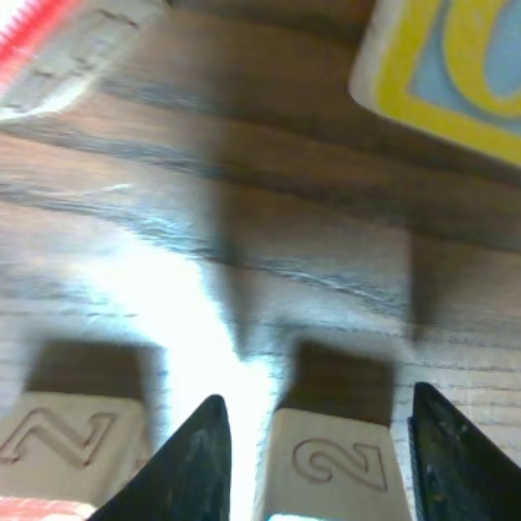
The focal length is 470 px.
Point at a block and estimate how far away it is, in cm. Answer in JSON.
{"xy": [307, 479], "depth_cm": 8.4}
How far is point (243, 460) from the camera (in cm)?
11.9
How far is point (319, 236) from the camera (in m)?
0.098
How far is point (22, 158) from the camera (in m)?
0.091
